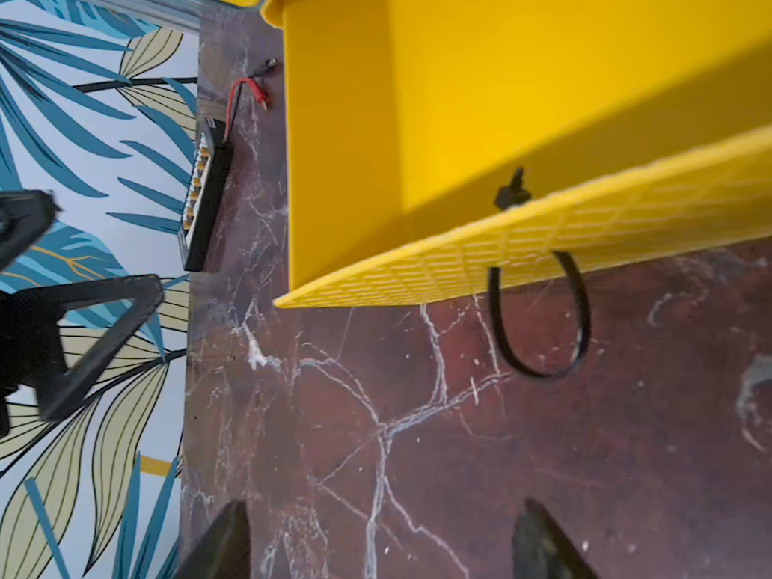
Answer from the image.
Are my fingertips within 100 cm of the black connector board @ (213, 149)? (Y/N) Y
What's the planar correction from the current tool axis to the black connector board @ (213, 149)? left by 16.4 cm, then down by 5.9 cm
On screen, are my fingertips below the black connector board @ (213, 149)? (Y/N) Y
